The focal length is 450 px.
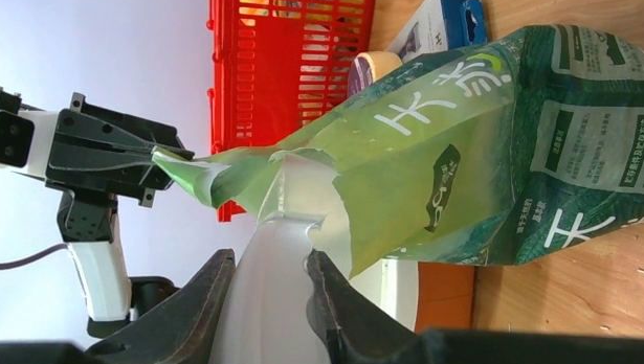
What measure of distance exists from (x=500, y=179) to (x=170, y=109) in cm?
89.3

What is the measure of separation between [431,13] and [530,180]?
27.8cm

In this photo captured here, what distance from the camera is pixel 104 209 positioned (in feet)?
1.54

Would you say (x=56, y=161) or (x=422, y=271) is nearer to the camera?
(x=56, y=161)

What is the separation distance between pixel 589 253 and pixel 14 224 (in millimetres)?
1065

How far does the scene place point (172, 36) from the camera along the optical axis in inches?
38.28

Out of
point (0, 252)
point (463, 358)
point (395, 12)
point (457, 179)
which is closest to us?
point (463, 358)

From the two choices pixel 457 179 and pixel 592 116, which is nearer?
pixel 457 179

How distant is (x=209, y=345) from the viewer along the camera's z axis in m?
0.08

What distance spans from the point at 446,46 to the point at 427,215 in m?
0.30

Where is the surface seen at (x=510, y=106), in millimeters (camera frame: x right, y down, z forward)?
(88, -35, 224)

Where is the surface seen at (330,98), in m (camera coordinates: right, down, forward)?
(0.012, -0.138, 0.763)

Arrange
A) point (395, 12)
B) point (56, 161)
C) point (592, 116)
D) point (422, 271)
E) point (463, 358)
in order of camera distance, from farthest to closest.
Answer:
point (395, 12) → point (422, 271) → point (56, 161) → point (592, 116) → point (463, 358)

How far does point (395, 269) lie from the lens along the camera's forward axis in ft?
1.29

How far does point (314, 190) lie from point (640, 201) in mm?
193

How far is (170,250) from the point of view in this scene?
1056 mm

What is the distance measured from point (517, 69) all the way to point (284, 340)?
0.637ft

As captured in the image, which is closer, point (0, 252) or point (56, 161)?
point (56, 161)

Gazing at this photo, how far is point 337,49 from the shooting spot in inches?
28.70

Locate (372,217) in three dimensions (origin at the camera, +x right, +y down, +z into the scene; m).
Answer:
(0.020, 0.015, 0.188)

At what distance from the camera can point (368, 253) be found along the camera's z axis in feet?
0.62

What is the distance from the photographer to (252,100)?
713 millimetres

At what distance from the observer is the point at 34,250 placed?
958 mm
